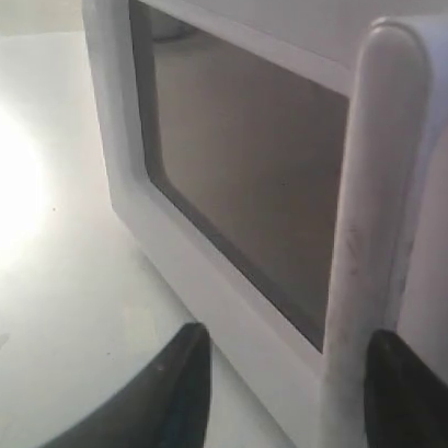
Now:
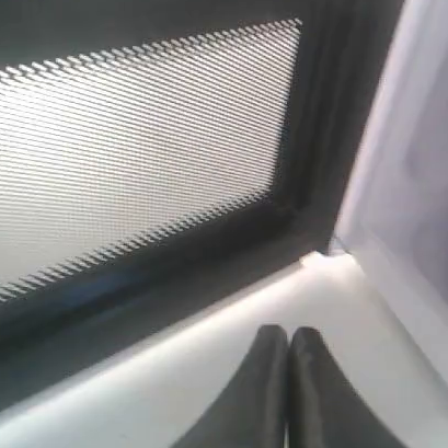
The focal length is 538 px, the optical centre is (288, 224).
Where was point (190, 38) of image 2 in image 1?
out of view
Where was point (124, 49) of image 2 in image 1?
out of view
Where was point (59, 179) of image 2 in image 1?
out of view
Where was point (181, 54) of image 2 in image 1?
out of view
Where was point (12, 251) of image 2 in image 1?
out of view
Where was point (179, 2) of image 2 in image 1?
out of view
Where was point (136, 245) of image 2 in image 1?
out of view
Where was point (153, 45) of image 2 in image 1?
out of view
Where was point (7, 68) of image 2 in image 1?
out of view
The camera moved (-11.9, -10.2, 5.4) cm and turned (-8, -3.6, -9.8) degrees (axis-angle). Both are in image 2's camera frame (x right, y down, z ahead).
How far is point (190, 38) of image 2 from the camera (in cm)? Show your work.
Same point in image 1: out of view, so can't triangulate
Depth by eye ≈ 25.4 cm
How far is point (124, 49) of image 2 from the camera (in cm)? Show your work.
Same point in image 1: out of view, so can't triangulate
Depth by eye ≈ 23.7 cm
